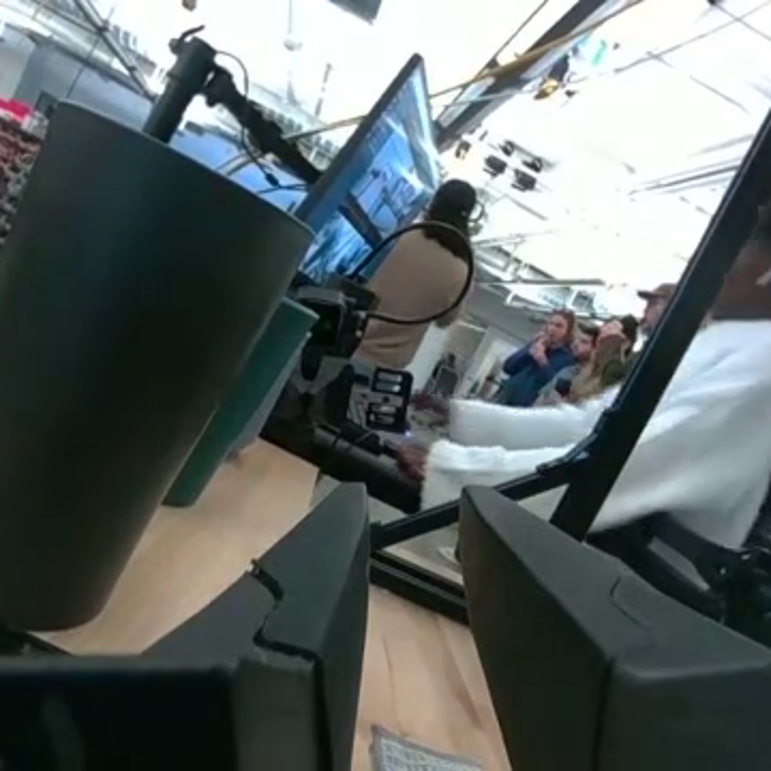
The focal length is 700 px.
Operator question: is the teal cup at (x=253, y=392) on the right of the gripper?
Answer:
no
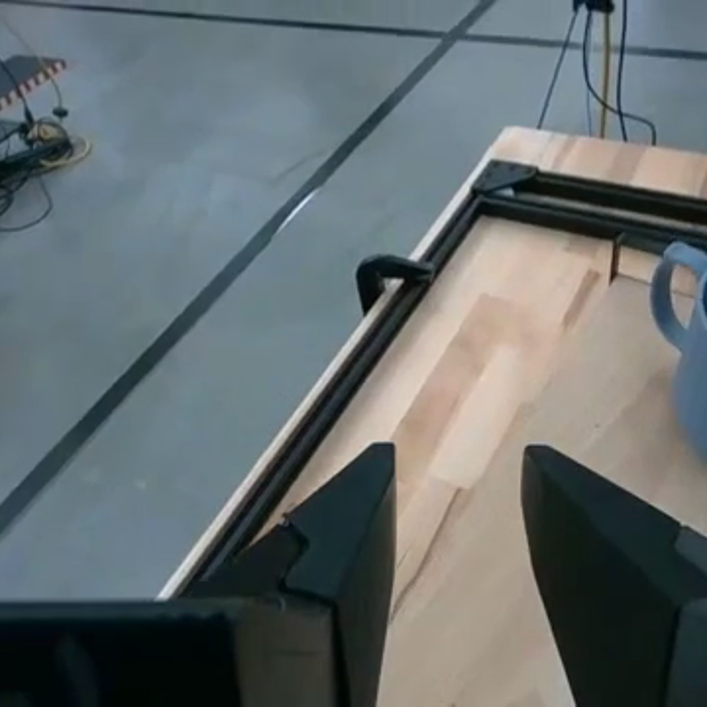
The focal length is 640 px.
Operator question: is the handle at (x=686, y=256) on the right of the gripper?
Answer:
yes
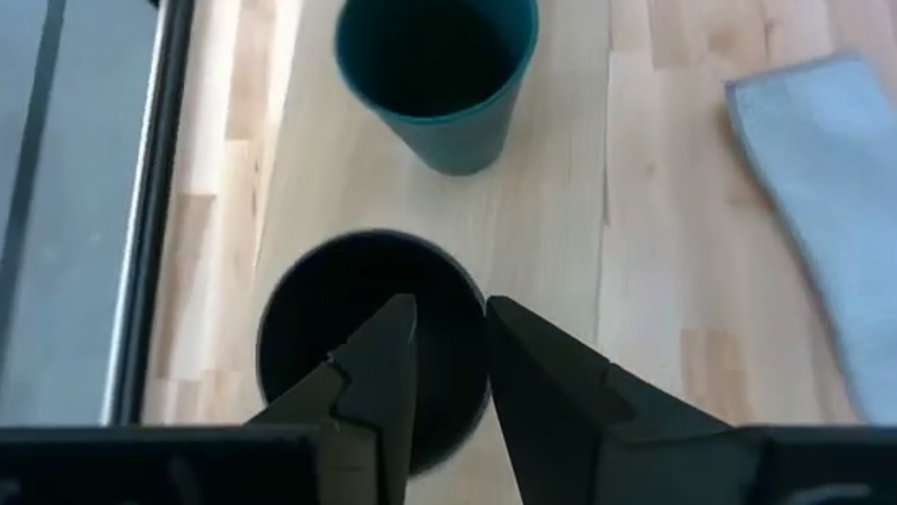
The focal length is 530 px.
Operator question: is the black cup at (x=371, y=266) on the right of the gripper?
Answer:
no
